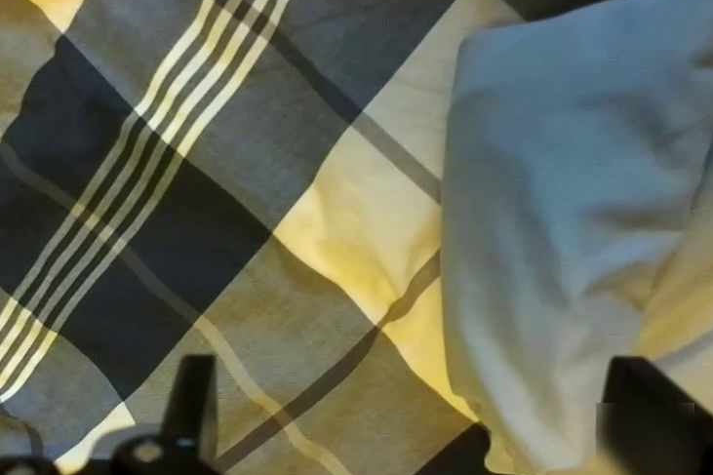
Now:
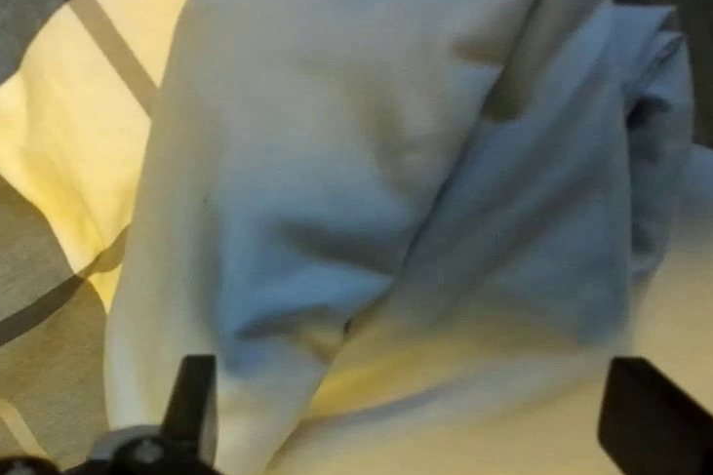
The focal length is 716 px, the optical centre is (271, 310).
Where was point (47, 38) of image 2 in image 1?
[337, 152]
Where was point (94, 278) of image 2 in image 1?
[387, 327]
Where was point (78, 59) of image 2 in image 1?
[363, 160]
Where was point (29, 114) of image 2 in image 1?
[324, 212]
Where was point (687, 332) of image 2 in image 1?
out of view
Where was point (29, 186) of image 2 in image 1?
[330, 266]
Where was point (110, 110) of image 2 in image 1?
[391, 191]
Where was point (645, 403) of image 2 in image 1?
on the gripper
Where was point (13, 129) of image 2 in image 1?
[312, 226]
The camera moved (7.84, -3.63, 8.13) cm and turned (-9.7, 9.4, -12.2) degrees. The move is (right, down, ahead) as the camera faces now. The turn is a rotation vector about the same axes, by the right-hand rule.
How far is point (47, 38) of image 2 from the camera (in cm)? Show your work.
In image 1: (337, 152)
Lens distortion: small
With the camera's turn undone = (337, 152) rotated by (9.7, -9.4, 12.2) degrees = (267, 27)
Shift in x = 267 - 47 = 220 px
Pixels from centre = 267 - 271 = -4 px
Depth = (focal length * move right - pixels from centre * move ahead) / shift = (716 * 7.84 - (-4) * 8.13) / 220 = (5613.44 - (-32.52)) / 220 = 5645.96 / 220 = 25.7 cm
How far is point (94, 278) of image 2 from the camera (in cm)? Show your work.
In image 1: (387, 327)
Lens distortion: small
With the camera's turn undone = (387, 327) rotated by (9.7, -9.4, 12.2) degrees = (276, 218)
Shift in x = 276 - 94 = 182 px
Pixels from centre = 276 - 271 = 5 px
Depth = (focal length * move right - pixels from centre * move ahead) / shift = (716 * 7.84 - 5 * 8.13) / 182 = (5613.44 - 40.65) / 182 = 5572.79 / 182 = 30.6 cm
